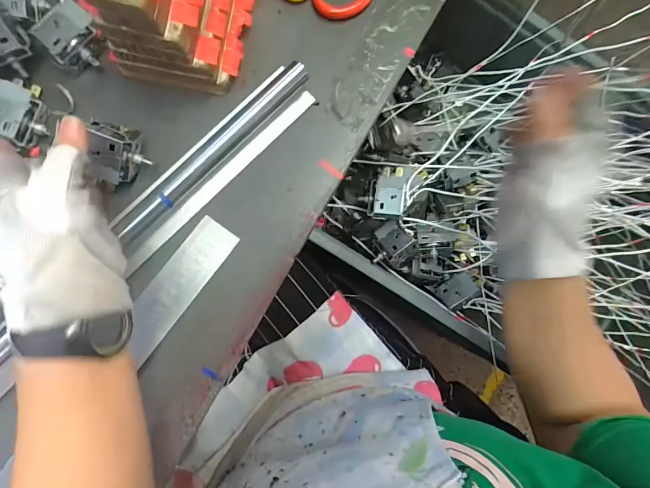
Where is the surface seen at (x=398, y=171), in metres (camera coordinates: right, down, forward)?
(0.080, -0.078, 0.398)

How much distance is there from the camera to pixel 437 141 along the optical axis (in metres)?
0.463

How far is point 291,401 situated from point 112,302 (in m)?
0.246

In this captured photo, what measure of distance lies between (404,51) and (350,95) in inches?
2.72

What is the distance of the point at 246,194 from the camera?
330 mm

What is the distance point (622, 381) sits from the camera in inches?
12.24

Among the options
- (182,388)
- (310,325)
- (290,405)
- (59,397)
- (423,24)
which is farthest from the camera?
(310,325)

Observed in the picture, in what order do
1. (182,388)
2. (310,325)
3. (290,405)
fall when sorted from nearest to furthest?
1. (182,388)
2. (290,405)
3. (310,325)

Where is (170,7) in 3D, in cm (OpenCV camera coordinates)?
(-10.5, -16.1, 24.9)

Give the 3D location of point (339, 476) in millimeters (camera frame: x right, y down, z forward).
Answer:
(9, 149, 234)

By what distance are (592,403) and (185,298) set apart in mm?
365

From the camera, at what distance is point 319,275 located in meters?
0.481

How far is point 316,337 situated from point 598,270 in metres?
0.388

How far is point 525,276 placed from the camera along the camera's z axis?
10.77 inches

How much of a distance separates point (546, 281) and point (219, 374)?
27.7cm

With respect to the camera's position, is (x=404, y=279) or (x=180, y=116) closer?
(x=180, y=116)

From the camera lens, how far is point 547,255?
25.8 cm

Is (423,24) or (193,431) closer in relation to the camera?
(193,431)

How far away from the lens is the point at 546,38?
449mm

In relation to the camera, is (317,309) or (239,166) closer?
(239,166)

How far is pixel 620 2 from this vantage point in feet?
1.411

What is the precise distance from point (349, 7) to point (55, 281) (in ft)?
1.090

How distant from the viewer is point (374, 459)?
9.64 inches
